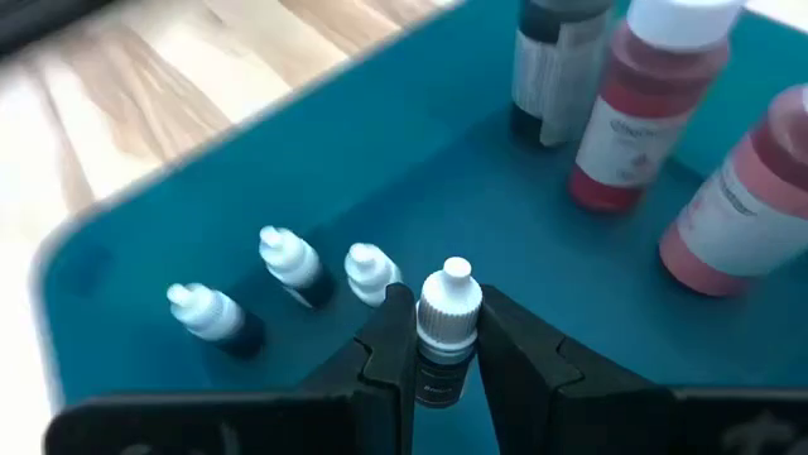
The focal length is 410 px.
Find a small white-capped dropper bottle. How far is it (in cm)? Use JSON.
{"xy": [206, 310], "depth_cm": 14.5}
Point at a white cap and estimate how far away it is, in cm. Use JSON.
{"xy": [683, 25], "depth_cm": 11.1}
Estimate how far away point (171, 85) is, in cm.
28.9
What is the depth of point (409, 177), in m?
0.214
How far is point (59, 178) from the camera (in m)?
0.256
